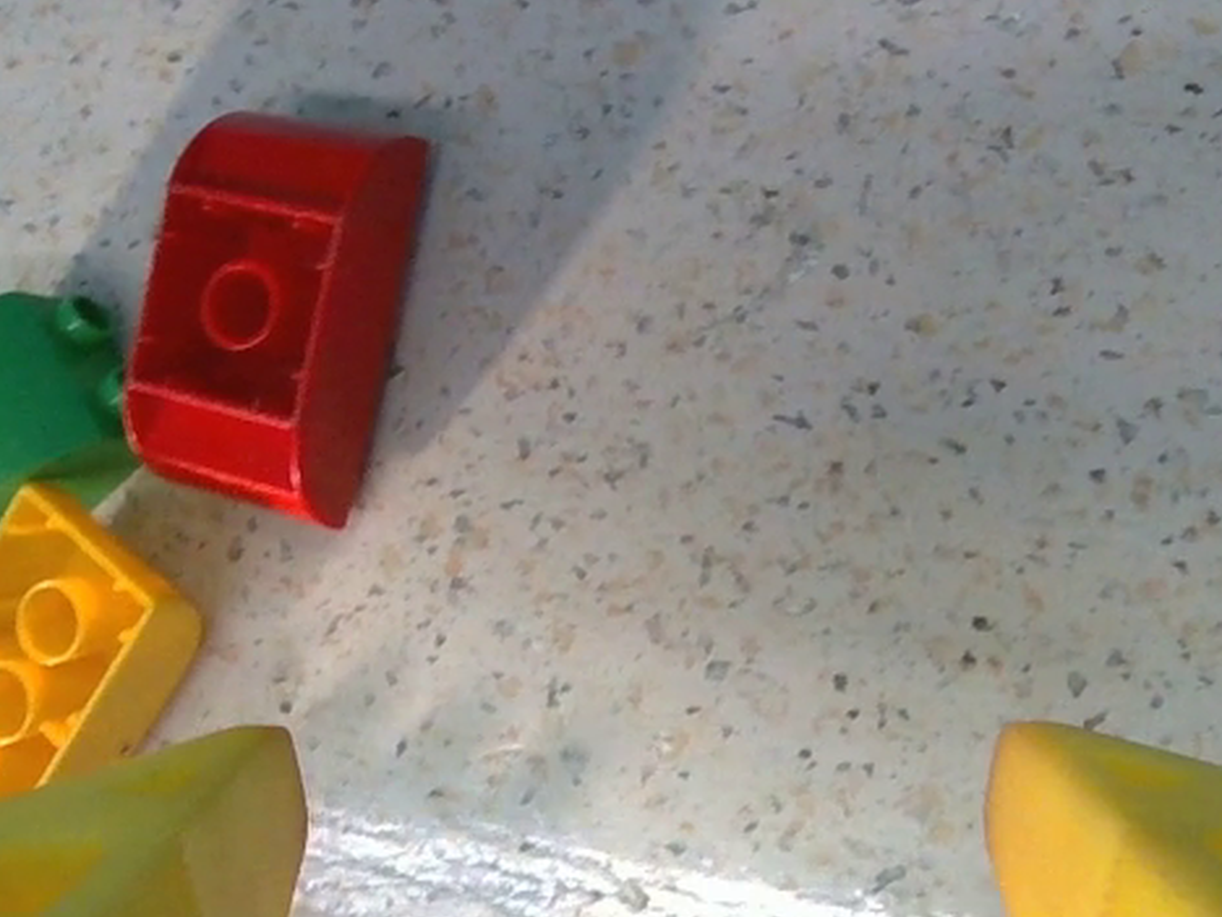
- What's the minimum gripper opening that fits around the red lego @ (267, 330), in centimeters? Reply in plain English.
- The red lego @ (267, 330) is approximately 3.7 cm in width.
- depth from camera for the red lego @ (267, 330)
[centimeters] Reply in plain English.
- The red lego @ (267, 330) appears at a camera distance of 14.9 cm.
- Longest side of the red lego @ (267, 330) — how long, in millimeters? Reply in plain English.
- Based on the photo, the length of the red lego @ (267, 330) is estimated at 57 mm.
